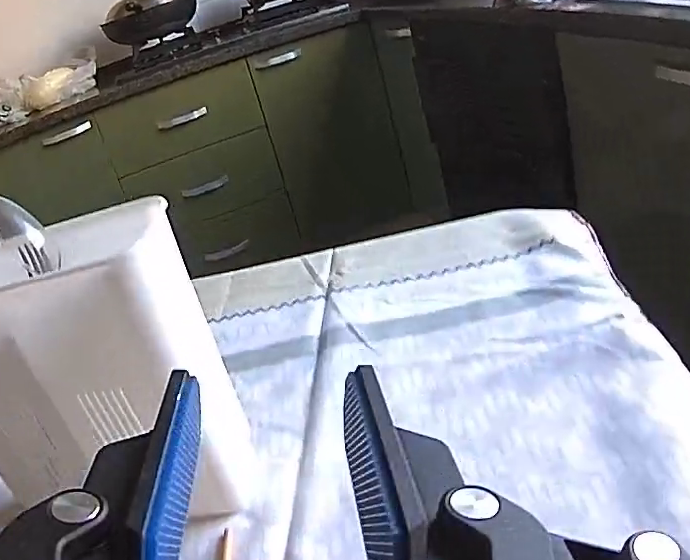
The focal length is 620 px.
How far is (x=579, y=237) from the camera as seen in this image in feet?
1.485

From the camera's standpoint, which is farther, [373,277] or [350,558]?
[373,277]

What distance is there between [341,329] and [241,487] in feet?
0.506

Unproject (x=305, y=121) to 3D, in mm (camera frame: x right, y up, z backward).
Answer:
(-115, 475, -1802)

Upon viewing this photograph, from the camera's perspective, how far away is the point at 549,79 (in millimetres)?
1052

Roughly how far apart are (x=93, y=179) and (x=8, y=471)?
1.532 meters

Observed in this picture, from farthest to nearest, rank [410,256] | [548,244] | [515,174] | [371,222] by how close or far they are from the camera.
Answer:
[371,222] > [515,174] > [410,256] > [548,244]

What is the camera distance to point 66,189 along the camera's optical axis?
1639mm

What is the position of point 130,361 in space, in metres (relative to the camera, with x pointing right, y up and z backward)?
(-0.088, -0.035, -0.244)

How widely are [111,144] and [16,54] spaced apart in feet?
2.295

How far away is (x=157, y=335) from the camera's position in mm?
241

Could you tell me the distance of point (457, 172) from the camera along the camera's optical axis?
1599 mm

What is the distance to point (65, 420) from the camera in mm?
261

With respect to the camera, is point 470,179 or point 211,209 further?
point 211,209

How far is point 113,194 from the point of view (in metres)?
1.696

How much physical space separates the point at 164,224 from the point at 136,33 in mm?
1723

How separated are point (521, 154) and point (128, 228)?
1.131 m

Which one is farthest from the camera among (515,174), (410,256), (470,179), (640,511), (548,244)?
(470,179)

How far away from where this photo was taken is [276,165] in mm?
1832

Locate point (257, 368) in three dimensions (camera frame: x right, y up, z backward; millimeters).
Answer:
(-58, -60, -409)

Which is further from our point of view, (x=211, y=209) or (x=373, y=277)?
(x=211, y=209)

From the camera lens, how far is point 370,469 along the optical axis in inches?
3.87

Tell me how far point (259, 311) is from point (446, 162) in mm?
1272
